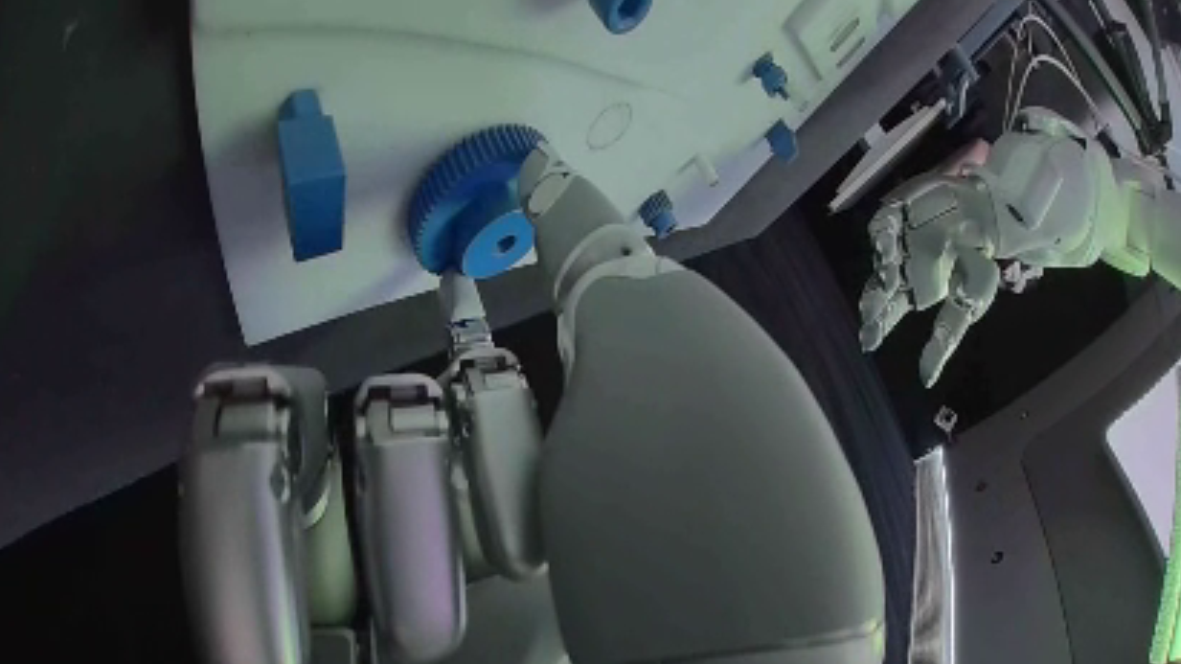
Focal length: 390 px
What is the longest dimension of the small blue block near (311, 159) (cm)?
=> approximately 3.2 centimeters
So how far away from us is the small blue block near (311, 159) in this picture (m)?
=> approximately 0.064 meters
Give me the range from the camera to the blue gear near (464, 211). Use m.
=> approximately 0.123 meters
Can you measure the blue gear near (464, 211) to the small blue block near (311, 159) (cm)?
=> approximately 6.1 centimeters
